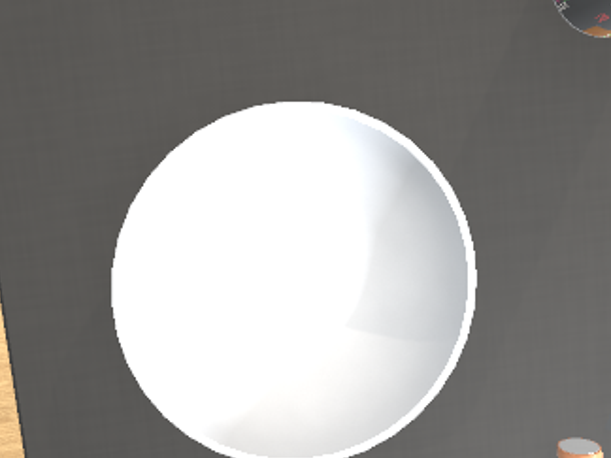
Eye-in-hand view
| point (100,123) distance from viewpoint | 25.5 cm. |
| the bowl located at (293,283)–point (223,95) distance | 8.8 cm. |
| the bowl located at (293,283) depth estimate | 27.3 cm. |
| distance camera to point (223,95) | 26.6 cm. |
